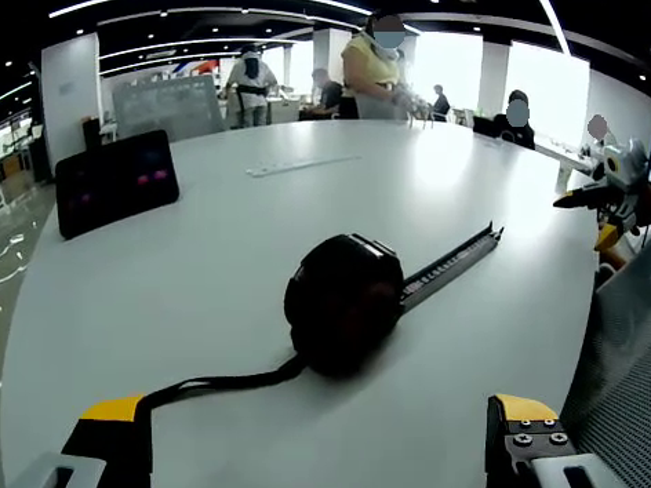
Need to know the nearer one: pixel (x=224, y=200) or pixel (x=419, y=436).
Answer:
Pixel (x=419, y=436)
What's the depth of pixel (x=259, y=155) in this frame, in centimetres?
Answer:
72.1 cm
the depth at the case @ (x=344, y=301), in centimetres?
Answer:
16.7 cm
